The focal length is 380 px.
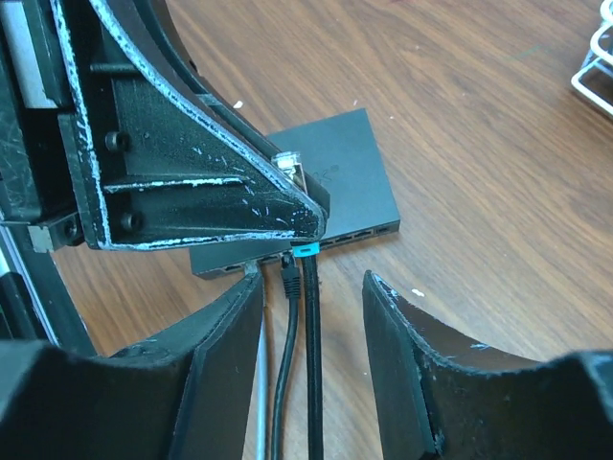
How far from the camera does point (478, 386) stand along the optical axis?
44 mm

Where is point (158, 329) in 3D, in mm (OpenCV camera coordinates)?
(-123, 74, 296)

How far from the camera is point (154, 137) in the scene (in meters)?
0.13

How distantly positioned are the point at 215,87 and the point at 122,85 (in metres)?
0.25

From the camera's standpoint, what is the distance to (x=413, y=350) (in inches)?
3.18

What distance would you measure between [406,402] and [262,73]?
345mm

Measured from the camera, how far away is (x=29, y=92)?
114mm

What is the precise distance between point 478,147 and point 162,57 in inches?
9.95

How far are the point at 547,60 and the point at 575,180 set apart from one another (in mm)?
112

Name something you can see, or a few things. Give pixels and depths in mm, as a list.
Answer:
- plug (287, 165): 150 mm
- switch (345, 172): 284 mm

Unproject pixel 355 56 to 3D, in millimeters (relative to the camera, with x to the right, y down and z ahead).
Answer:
(39, -166, 347)

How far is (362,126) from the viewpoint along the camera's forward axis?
0.29 metres

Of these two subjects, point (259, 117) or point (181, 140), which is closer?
point (181, 140)

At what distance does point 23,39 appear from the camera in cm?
11.0

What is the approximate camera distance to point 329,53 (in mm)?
352

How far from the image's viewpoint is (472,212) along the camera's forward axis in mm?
285

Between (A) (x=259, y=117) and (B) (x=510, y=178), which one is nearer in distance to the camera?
(B) (x=510, y=178)

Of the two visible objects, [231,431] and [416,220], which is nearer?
[231,431]
